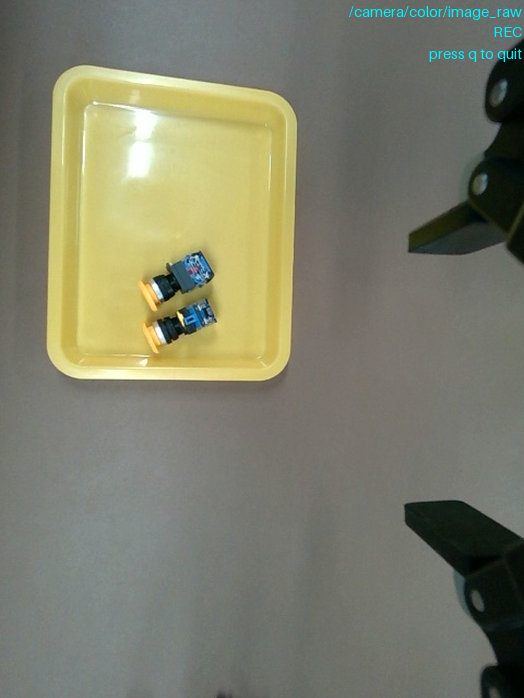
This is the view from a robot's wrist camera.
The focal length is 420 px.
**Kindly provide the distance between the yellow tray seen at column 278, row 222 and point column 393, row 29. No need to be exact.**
About 30 cm.

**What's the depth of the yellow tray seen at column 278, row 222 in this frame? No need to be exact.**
About 49 cm.

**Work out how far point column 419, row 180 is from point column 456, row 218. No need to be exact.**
About 49 cm.

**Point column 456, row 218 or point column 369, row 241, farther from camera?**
Point column 369, row 241.

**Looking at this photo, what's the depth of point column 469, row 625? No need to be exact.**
About 58 cm.

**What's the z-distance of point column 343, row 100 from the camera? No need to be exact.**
About 52 cm.

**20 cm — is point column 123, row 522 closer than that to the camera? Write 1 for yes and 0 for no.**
0

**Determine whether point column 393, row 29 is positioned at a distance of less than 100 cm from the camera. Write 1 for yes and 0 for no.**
1

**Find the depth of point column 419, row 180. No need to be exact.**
About 55 cm.

